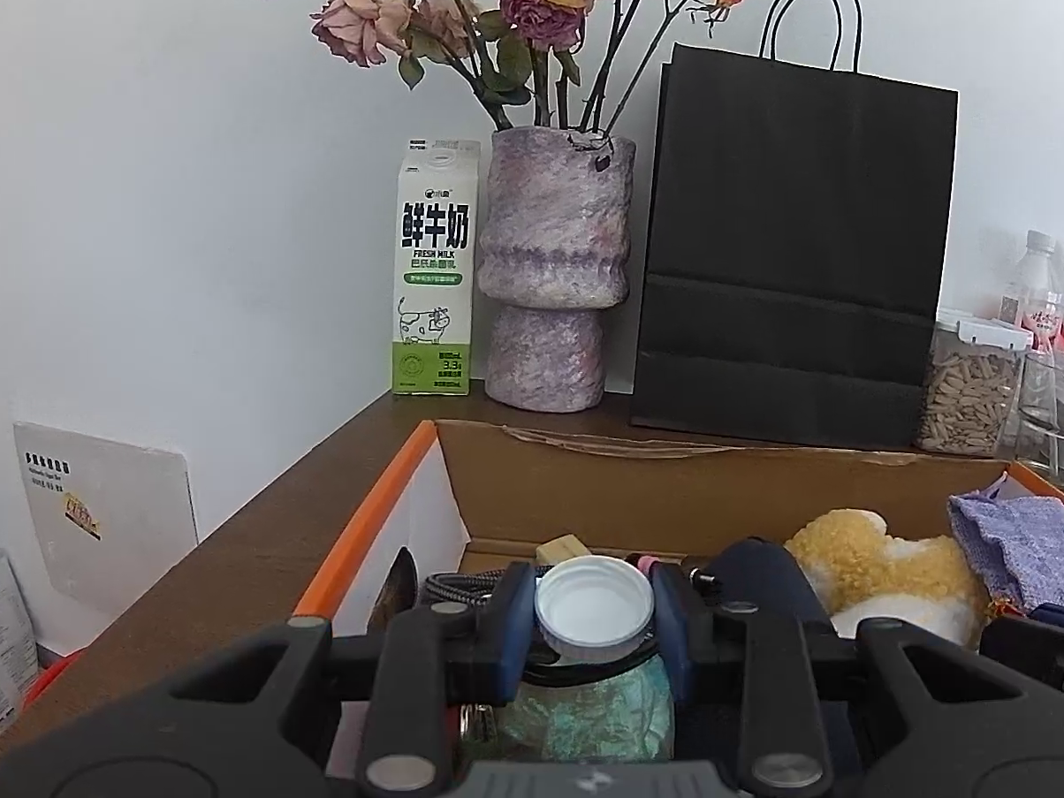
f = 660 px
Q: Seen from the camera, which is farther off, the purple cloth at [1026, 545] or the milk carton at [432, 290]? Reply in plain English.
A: Ranking the purple cloth at [1026, 545] and the milk carton at [432, 290] by depth, the farther comes out as the milk carton.
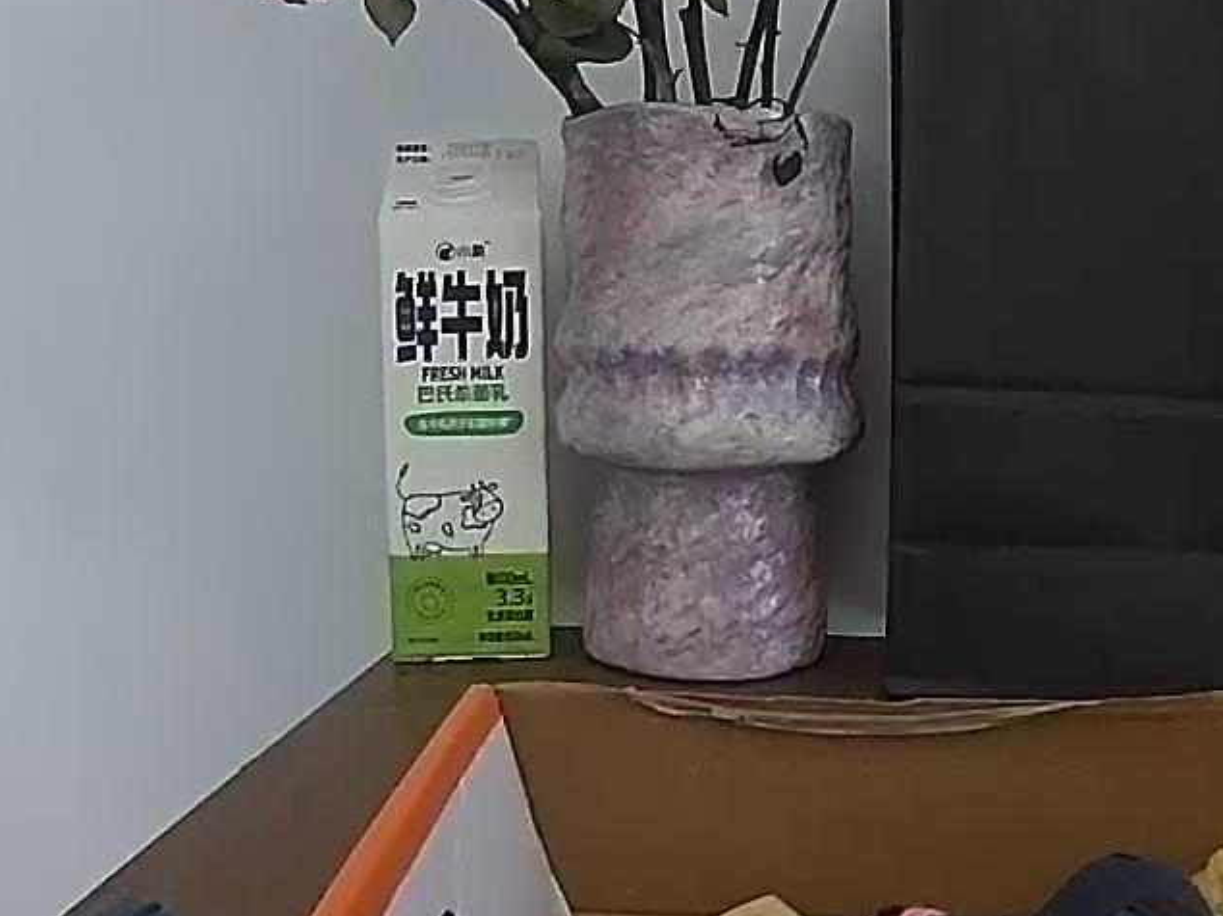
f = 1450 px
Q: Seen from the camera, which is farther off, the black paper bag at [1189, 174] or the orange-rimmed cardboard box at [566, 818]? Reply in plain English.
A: Ranking the black paper bag at [1189, 174] and the orange-rimmed cardboard box at [566, 818] by depth, the farther comes out as the black paper bag.
